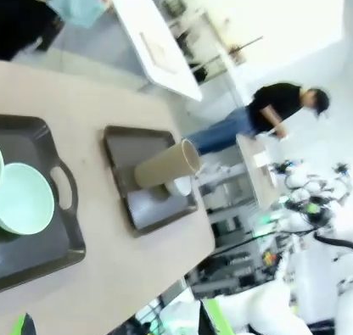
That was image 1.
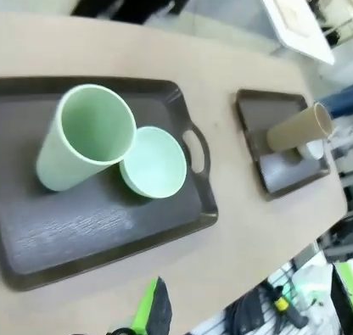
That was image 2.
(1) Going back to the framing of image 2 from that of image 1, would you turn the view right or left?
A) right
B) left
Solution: B
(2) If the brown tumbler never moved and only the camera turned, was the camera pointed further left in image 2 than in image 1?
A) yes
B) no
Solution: A
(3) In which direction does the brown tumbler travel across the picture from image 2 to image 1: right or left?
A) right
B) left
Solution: B
